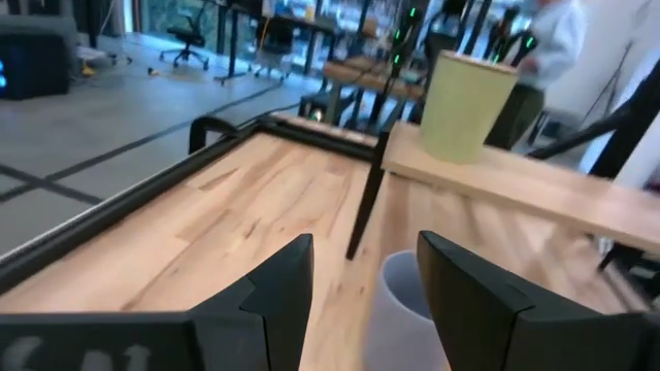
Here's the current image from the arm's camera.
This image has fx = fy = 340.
[request] need distance the blue mug near column 397, row 310 to pixel column 106, row 136
[reply] 273 cm
[request] I need to know which of the blue mug near column 397, row 310 and pixel column 339, row 86 is farther from the camera.
[reply] pixel column 339, row 86
[request] What's the z-distance of pixel column 106, row 136 from the camera?
[reply] 237 cm
[request] Distance of pixel column 151, row 94 from the lens?
[reply] 333 cm
[request] Estimate how far from the lens pixel column 587, row 182 is.
[reply] 46 cm
